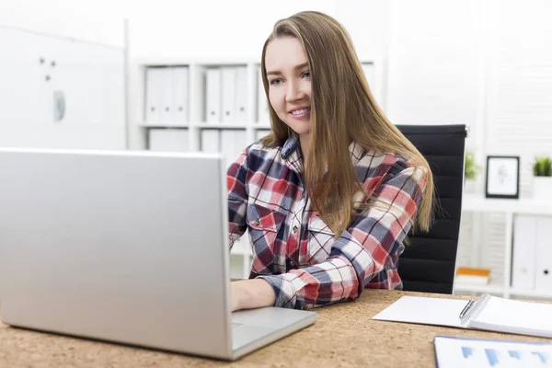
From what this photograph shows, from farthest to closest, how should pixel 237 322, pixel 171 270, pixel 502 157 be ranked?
1. pixel 502 157
2. pixel 237 322
3. pixel 171 270

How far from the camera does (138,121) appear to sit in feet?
11.9

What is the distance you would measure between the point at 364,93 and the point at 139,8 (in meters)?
2.80

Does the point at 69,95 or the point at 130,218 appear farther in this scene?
the point at 69,95

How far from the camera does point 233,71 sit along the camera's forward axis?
348 cm

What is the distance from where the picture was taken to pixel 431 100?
343 centimetres

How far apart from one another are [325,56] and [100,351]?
778 millimetres

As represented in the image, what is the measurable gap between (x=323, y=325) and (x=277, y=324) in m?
0.09

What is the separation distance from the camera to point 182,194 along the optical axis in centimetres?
78

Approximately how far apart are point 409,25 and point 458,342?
2.75m

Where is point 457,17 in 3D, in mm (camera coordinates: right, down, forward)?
(911, -837, 3367)

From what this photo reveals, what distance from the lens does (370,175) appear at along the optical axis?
1.43 metres

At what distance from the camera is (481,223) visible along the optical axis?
343cm

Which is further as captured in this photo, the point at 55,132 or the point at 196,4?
the point at 196,4

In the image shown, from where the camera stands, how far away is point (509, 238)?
10.0ft

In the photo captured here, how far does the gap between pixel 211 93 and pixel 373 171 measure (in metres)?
2.23

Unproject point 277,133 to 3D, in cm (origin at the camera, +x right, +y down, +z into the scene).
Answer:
(0, -12, 161)

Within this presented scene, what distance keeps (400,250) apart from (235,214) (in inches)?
16.1

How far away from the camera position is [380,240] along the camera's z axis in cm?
128

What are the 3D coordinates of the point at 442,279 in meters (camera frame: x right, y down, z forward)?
(0.42, 0.24, 1.72)

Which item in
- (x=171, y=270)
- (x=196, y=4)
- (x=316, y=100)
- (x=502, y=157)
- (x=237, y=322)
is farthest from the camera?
(x=196, y=4)

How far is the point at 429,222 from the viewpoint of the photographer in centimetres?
167

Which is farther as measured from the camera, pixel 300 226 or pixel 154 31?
pixel 154 31
